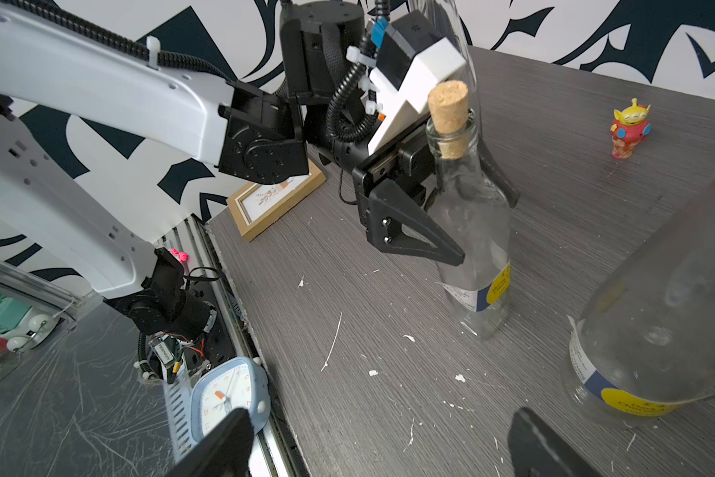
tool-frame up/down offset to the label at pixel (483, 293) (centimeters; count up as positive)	-6.9
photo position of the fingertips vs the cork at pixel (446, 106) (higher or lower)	lower
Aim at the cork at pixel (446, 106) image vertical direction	up
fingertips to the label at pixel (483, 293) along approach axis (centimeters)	16.4
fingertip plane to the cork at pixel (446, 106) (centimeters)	10.8
